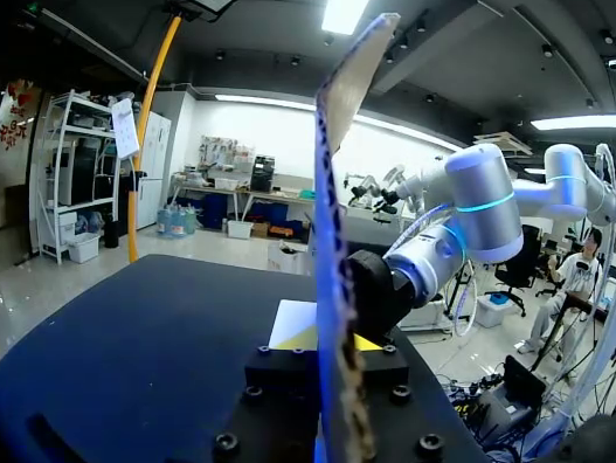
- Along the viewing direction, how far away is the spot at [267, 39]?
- about 10.2 feet
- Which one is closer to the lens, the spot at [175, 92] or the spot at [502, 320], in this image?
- the spot at [502, 320]
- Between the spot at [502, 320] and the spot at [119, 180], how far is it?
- about 17.0 feet
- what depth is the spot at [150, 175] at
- about 11.4 feet
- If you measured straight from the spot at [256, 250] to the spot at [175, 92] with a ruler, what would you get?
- about 11.5 feet
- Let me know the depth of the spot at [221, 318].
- about 1.4 feet
